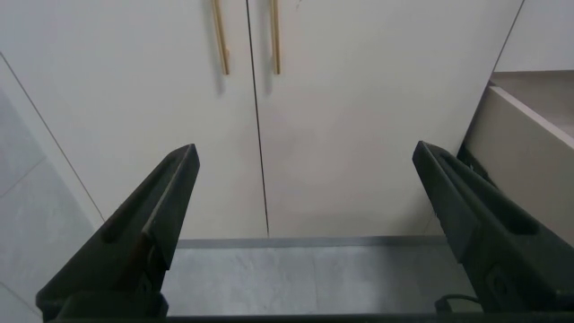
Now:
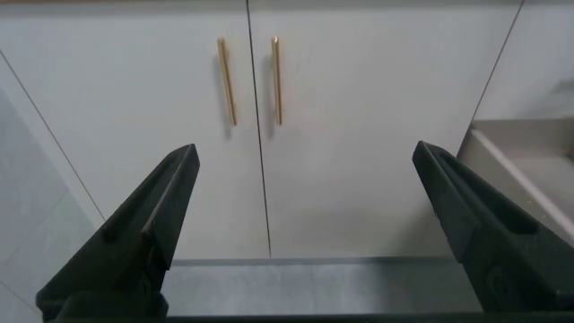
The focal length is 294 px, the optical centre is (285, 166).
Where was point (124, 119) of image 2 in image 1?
[104, 70]
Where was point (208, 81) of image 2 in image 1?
[197, 22]
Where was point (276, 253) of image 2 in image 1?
[274, 233]
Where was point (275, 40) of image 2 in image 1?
out of view
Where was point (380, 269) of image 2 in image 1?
[384, 252]
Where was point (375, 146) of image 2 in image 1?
[383, 105]
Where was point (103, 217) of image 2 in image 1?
[86, 189]
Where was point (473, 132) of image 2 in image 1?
[494, 88]
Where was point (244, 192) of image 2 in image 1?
[239, 160]
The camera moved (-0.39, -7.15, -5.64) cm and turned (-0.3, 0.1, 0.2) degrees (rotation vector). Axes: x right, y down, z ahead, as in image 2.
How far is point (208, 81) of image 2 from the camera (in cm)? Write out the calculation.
In image 1: (197, 22)
Lens distortion: small
Without the rotation = (197, 22) rotated by (0.3, -0.1, -0.2) degrees = (196, 20)
Disparity in y = 20 − 81 = -61 px
Pixels from centre = 20 − 166 = -146 px
Depth = (focal length × move down − pixels from centre × move ahead) ÷ disparity = (294 × (-7.15) − (-146) × (-5.64)) ÷ (-61) = (-2102.1 − 823.44) ÷ (-61) = -2925.54 ÷ (-61) = 48.0 cm
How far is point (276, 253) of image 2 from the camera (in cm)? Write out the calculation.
In image 1: (274, 233)
Lens distortion: small
Without the rotation = (274, 233) rotated by (0.3, -0.1, -0.2) degrees = (274, 231)
Disparity in y = 231 − 253 = -22 px
Pixels from centre = 231 − 166 = 65 px
Depth = (focal length × move down − pixels from centre × move ahead) ÷ disparity = (294 × (-7.15) − 65 × (-5.64)) ÷ (-22) = (-2102.1 − (-366.6)) ÷ (-22) = -1735.5 ÷ (-22) = 78.9 cm
